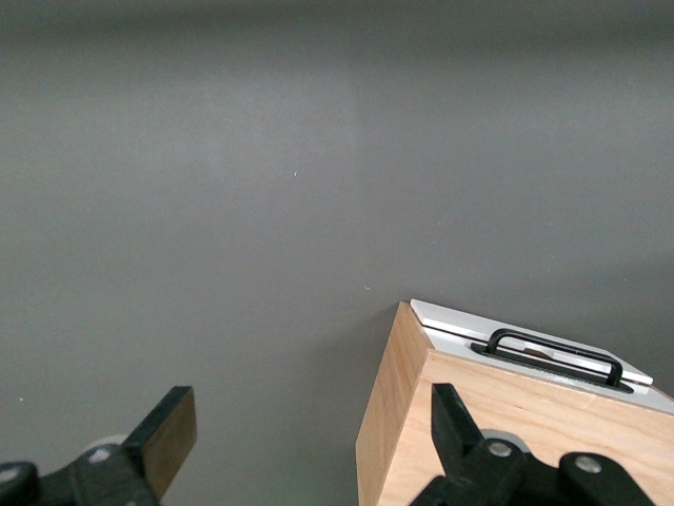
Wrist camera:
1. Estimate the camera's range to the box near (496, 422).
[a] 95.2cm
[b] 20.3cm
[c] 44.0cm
c
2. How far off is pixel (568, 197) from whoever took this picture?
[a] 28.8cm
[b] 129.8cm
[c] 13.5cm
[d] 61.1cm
d
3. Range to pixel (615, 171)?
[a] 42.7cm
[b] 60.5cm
b
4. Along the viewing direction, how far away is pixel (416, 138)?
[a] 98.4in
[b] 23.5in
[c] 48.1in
b
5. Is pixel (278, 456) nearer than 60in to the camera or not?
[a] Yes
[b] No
a
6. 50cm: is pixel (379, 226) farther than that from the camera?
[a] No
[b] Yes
b
